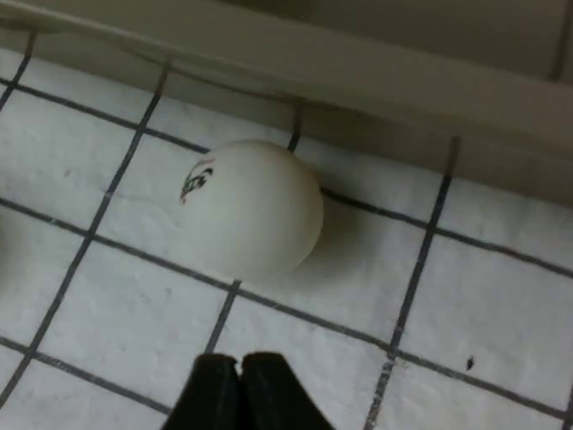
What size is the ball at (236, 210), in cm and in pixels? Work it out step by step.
Actual size ≈ 3.8 cm
Opposite edges: (181, 210), (322, 210)
Apparent size = 322 - 181 = 141 px
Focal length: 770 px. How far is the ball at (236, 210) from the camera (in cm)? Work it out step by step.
Distance from the camera = focal length · actual size / apparent size = 770 · 3.8 / 141 = 20.8 cm
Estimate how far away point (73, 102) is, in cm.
25.6
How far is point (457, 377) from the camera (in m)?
0.21
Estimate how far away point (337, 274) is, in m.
0.23
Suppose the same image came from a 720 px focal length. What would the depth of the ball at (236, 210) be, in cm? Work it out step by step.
Distance from the camera = focal length · actual size / apparent size = 720 · 3.8 / 141 = 19.4 cm
